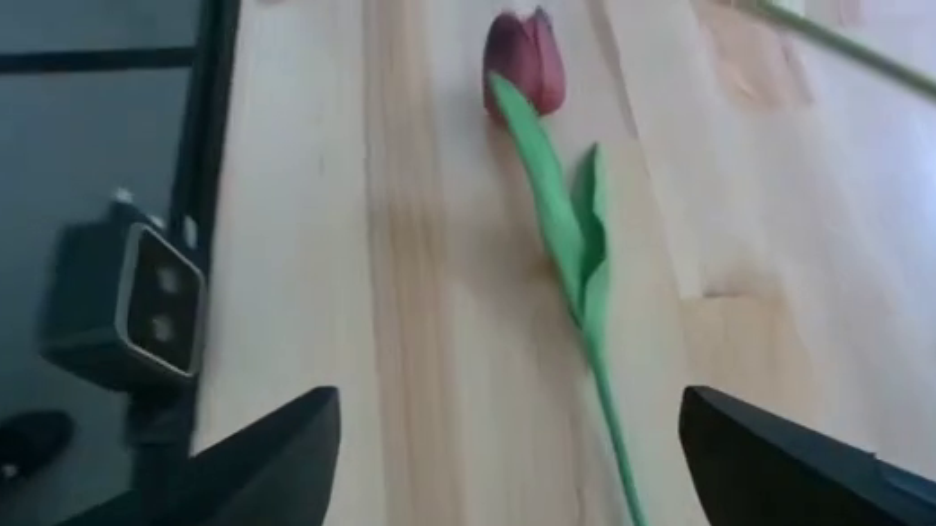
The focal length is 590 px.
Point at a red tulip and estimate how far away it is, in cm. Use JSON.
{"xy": [521, 54], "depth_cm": 23.7}
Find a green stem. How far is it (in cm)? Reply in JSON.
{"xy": [599, 361], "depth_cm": 22.0}
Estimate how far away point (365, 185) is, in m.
0.261
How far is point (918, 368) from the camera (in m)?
0.223
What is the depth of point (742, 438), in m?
0.087
